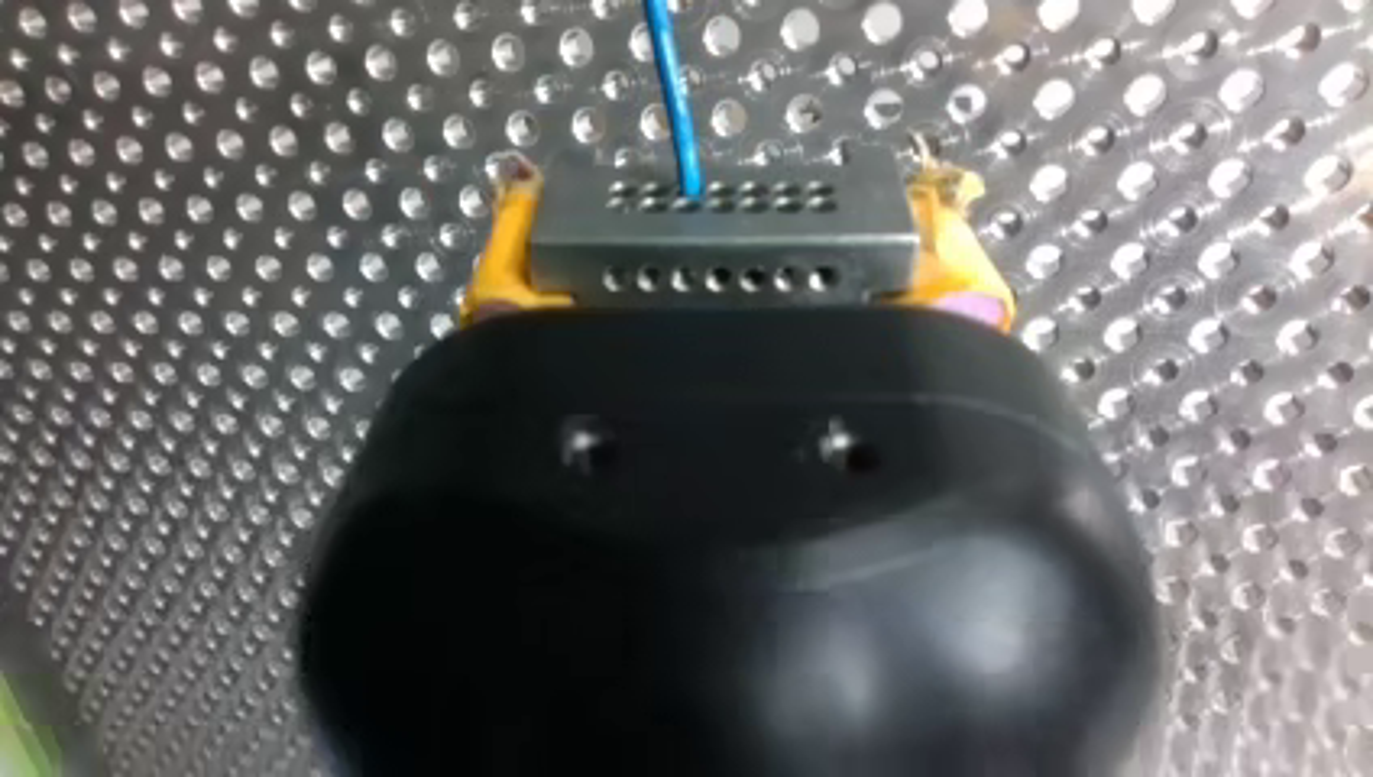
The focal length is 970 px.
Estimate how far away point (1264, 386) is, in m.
0.25
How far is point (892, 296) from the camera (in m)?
0.12
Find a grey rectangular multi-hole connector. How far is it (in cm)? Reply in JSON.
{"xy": [794, 234], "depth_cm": 12.2}
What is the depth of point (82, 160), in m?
0.33
